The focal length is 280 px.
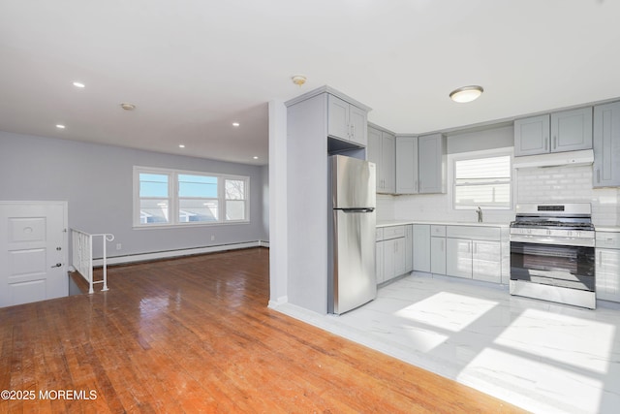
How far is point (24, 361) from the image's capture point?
2240mm

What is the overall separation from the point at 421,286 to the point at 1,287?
6655mm

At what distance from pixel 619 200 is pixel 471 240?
5.76ft

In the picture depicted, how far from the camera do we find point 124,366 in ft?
7.06

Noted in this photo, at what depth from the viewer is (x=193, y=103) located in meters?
3.53

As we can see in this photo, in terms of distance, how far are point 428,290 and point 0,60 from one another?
5205 millimetres

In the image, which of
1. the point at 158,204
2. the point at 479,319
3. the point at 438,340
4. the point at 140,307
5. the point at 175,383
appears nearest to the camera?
the point at 175,383

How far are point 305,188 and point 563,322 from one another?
2.97m

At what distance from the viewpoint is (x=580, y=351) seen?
229cm

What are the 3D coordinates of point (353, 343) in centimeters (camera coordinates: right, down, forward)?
(38, 122, 250)

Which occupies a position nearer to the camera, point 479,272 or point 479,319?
point 479,319

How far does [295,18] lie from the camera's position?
1.92m

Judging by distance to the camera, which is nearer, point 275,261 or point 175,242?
point 275,261

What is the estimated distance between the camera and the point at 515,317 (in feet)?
9.77

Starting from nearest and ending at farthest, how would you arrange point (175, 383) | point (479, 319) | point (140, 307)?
1. point (175, 383)
2. point (479, 319)
3. point (140, 307)

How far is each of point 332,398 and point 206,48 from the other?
274cm

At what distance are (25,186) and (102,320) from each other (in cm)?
390

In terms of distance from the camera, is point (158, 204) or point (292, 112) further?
point (158, 204)

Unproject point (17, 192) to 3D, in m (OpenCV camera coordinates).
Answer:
(-5.23, -0.26, 5.03)

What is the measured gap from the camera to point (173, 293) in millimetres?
4043

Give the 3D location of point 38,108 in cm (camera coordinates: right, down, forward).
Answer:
(-355, -129, 367)

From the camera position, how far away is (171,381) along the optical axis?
1.96 meters

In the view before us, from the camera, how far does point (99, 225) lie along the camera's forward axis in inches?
234
